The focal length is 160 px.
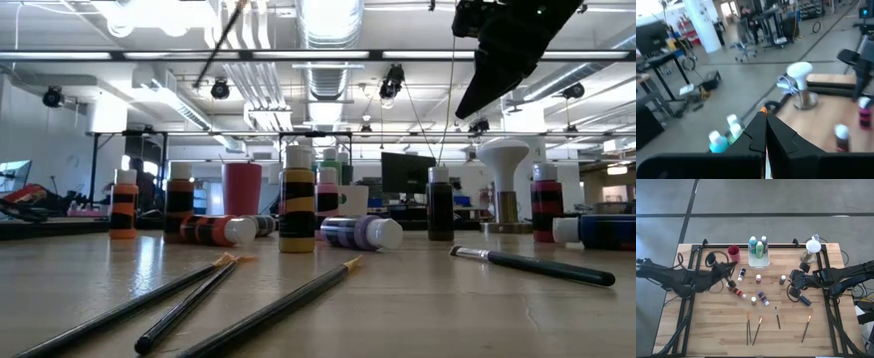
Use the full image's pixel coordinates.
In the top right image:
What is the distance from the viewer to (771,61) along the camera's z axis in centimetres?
357.9

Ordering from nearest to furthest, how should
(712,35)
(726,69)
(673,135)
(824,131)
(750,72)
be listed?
(824,131) < (673,135) < (750,72) < (726,69) < (712,35)

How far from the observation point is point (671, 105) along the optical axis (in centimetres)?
302.2

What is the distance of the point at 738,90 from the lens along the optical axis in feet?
9.42

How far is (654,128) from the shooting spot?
2348 millimetres

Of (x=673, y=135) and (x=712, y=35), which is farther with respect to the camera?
(x=712, y=35)

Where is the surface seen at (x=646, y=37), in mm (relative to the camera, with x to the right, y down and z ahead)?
(-1705, -818, 2455)

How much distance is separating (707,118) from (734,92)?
27.97 inches

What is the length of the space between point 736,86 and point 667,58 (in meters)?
1.34

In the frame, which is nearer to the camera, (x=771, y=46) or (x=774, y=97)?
(x=774, y=97)

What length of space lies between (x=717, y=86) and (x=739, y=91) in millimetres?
679

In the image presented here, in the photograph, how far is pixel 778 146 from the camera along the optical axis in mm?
72

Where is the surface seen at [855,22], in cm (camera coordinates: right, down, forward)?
(250.3, -167.5, 407.5)

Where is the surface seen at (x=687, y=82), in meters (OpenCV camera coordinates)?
(-1.426, -0.148, 3.372)

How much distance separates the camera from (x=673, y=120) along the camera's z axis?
265.1cm

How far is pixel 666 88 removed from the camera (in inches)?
116.22

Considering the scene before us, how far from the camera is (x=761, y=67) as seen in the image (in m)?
3.48

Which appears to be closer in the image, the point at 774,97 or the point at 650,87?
the point at 774,97

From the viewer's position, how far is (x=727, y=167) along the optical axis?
0.04 metres

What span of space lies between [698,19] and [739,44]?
217.9cm

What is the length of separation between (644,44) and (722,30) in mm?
3510

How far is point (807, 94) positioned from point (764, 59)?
3231 millimetres

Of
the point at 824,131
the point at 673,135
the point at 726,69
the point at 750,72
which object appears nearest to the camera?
the point at 824,131
